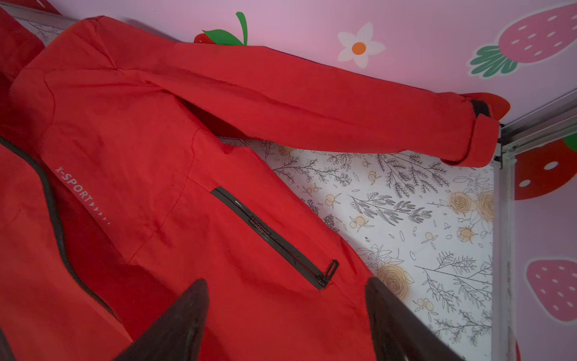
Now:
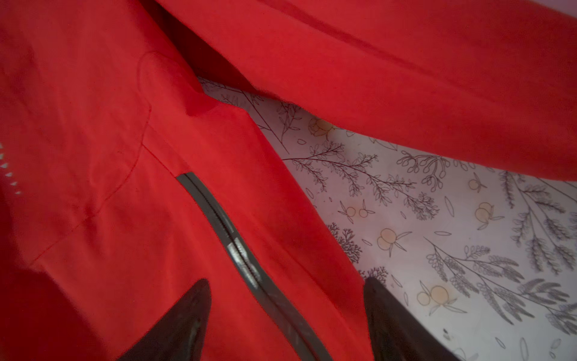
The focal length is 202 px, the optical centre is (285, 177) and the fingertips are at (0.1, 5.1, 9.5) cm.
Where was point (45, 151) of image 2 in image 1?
[119, 196]
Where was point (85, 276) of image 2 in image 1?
[164, 261]
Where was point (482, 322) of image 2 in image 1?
[381, 228]
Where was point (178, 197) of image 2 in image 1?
[213, 203]
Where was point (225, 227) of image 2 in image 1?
[246, 213]
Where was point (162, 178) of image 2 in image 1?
[201, 194]
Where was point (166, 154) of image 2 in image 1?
[203, 180]
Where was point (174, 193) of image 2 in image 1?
[209, 202]
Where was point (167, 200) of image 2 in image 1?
[205, 207]
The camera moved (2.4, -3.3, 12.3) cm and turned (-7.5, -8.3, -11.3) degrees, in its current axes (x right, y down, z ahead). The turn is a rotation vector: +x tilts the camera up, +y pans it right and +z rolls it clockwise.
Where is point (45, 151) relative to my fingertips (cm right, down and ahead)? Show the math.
Match in image 1: (119, 196)
Lens distortion: small
With the camera's turn undone = (119, 196) rotated by (7.5, 8.3, 11.3) degrees = (164, 142)
Disparity in x = 164 - 45 = 119 px
Pixels from centre = 164 - 285 = -121 px
Depth = (focal length · move right - pixels from centre · move ahead) / disparity = (202 · 2.4 - (-121) · 12.3) / 119 = (484.8 - (-1488.3)) / 119 = 1973.1 / 119 = 16.6 cm
Right of the camera = (x - centre x) · depth / focal length = (45 - 285) · 16.6 / 202 = -19.7 cm
Down from the camera = (y - centre y) · depth / focal length = (151 - 177) · 16.6 / 202 = -2.1 cm
Offset = (right, down, depth) - fingertips = (-19.7, -2.1, 16.6) - (0.1, 5.1, 9.5) = (-19.8, -7.2, 7.1) cm
Between the fingers? no
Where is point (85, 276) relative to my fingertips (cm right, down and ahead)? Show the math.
Match in image 1: (164, 261)
Lens distortion: small
With the camera's turn undone = (164, 261) rotated by (7.5, 8.3, 11.3) degrees = (194, 207)
Disparity in x = 194 - 85 = 109 px
Pixels from centre = 194 - 285 = -91 px
Depth = (focal length · move right - pixels from centre · move ahead) / disparity = (202 · 2.4 - (-91) · 12.3) / 109 = (484.8 - (-1119.3)) / 109 = 1604.1 / 109 = 14.7 cm
Right of the camera ≈ -14.5 cm
Down from the camera ≈ 6.7 cm
Offset = (right, down, depth) - fingertips = (-14.5, 6.7, 14.7) - (0.1, 5.1, 9.5) = (-14.6, 1.6, 5.2) cm
Between the fingers? no
